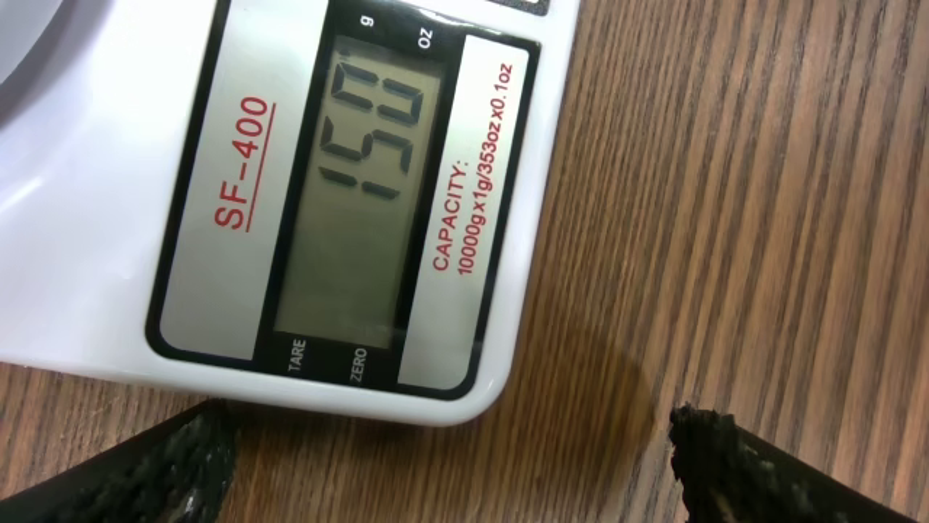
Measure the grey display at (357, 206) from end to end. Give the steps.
Real span ≈ 5.1 cm
Opposite edges: (331, 339), (388, 50)
Span in pixels = √((388 − 331)² + (339 − 50)²) = 295 px
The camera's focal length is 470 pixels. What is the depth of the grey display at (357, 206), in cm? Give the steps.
Distance from the camera = focal length × real span ÷ span in pixels = 470 × 5.1 ÷ 295 = 8.1 cm
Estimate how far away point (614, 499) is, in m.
0.105
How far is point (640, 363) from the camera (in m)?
0.106
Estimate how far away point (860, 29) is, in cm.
11.2
